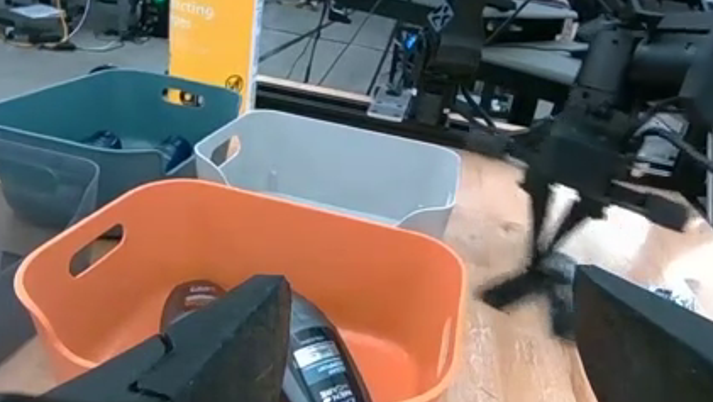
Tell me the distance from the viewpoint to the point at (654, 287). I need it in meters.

0.48 m

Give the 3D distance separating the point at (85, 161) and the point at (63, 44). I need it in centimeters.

405 cm

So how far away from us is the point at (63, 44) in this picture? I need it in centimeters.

382 cm

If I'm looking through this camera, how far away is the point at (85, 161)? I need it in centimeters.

37 cm

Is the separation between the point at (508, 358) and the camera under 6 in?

nope

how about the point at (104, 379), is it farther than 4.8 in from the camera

nope

